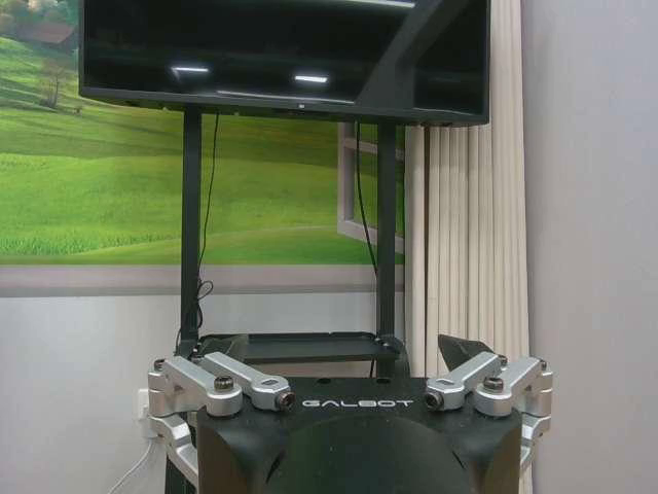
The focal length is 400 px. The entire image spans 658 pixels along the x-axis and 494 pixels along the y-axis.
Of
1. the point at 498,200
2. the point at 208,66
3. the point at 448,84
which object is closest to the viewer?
the point at 208,66

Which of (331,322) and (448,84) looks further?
(331,322)

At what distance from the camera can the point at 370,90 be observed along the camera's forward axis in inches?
38.54

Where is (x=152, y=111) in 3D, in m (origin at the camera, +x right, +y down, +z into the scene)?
(-0.477, -0.387, 1.114)

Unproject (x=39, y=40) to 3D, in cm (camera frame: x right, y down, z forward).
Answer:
(-75.3, -55.7, 105.8)

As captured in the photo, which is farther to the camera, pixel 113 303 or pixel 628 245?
pixel 113 303

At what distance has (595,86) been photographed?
1.02 m

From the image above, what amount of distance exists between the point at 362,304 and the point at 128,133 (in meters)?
0.83

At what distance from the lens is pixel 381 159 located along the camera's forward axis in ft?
3.63

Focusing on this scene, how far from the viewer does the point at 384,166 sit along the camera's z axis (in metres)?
1.10

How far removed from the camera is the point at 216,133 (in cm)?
114.9

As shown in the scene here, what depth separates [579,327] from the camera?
1.06 m

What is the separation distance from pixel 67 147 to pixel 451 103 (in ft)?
3.35

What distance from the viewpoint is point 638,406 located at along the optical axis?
2.972ft

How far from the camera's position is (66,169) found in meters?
1.07

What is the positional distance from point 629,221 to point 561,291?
262 mm

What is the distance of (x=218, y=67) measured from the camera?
91.3cm

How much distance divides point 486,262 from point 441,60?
0.57 m

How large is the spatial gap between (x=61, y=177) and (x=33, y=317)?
0.38 metres

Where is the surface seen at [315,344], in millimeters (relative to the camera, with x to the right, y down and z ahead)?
(-23, 241, 1038)

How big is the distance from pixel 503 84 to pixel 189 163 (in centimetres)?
93.4

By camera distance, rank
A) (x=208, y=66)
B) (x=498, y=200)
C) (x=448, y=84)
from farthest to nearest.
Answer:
(x=498, y=200)
(x=448, y=84)
(x=208, y=66)
